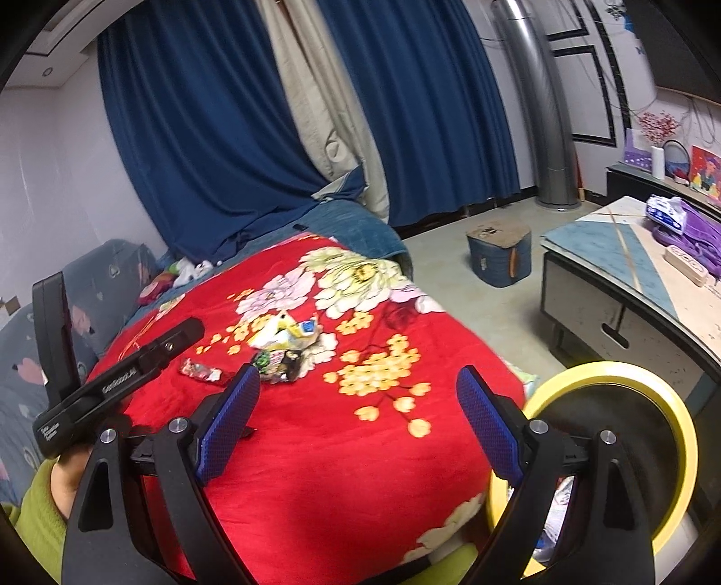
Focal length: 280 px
> Next, the distance between pixel <535, 463> and pixel <336, 60>. Answer in cm. A rough figure will do.
194 centimetres.
> Between pixel <191, 121> and pixel <293, 519>, what's the distance in cm? A rough figure will do.
193 centimetres.
> Who's farther from the camera here, pixel <535, 463> or pixel <336, 60>?
Pixel <336, 60>.
> How far is pixel <533, 407> from where the picture was taken in cm? A rough figure will do.
24 centimetres.
> Is it the case that pixel <191, 121> lies farther from the camera than pixel <293, 519>? Reply YES or NO.
YES.
> Is the separation between pixel <358, 403> and the camera under 10 centimetres? Reply YES or NO.
NO.
